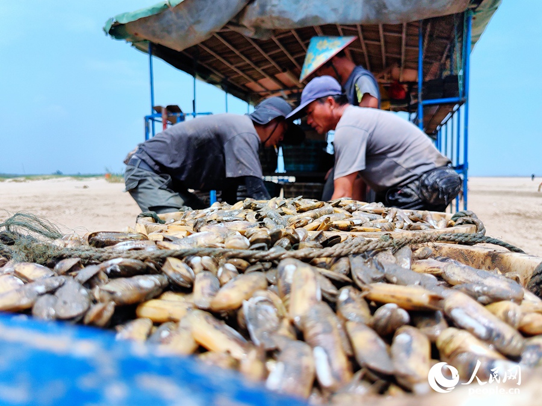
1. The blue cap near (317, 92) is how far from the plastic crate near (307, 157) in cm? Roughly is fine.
The plastic crate near (307, 157) and the blue cap near (317, 92) sit about 62cm from each other.
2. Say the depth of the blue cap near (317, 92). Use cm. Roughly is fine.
The scene depth at the blue cap near (317, 92) is 171cm.
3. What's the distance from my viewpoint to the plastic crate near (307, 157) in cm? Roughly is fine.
From the viewpoint of this photo, the plastic crate near (307, 157) is 230cm away.
